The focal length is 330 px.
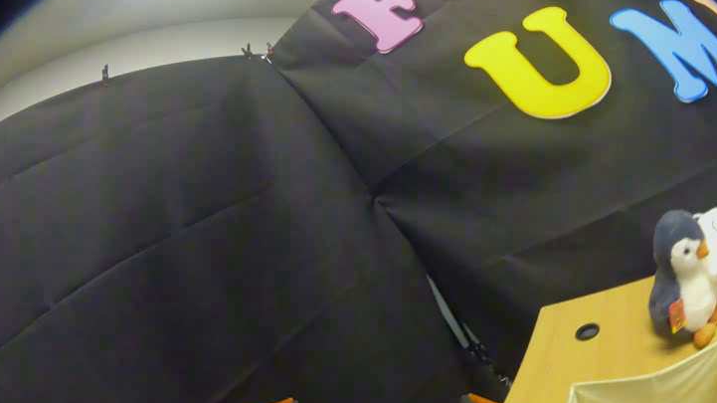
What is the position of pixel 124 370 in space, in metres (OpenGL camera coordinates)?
(-0.453, -0.319, -0.413)

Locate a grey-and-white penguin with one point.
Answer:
[683,278]

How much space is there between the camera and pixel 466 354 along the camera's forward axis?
887 millimetres

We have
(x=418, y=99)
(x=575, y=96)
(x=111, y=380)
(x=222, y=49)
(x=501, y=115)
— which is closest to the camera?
(x=111, y=380)

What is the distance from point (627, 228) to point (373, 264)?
68.1 cm

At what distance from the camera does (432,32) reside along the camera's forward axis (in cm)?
77.3

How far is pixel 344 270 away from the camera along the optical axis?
799 millimetres

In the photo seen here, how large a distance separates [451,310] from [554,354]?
1.558 feet

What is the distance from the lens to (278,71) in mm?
1059

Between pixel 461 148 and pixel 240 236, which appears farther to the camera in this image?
pixel 461 148

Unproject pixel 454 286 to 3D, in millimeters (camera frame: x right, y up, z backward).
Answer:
(299, -291, -941)

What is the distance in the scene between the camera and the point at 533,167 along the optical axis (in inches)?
28.72

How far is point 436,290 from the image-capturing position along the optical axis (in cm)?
98.5

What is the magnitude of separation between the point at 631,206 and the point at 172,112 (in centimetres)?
116.8

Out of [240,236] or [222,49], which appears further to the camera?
[222,49]

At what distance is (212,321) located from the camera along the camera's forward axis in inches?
22.24

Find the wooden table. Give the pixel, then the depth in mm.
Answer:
(620, 353), 380 mm

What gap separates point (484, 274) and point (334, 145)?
62.6cm

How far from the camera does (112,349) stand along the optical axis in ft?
1.38
